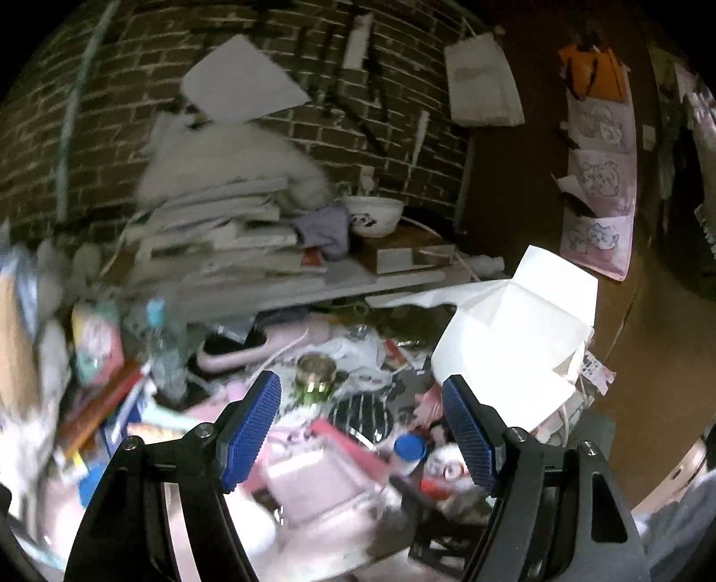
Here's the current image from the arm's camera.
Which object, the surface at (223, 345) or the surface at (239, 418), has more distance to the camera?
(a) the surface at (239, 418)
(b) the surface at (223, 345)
b

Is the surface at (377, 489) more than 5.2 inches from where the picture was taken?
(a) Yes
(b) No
a

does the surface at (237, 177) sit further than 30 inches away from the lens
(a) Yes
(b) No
b

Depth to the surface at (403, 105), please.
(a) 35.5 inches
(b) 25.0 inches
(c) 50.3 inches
b

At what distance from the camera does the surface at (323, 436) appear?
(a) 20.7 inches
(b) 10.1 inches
b

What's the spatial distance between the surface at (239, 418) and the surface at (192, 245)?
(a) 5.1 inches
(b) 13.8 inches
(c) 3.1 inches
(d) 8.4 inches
b

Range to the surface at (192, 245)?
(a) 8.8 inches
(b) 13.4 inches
b

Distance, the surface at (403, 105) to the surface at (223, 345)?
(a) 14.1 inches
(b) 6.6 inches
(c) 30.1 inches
c

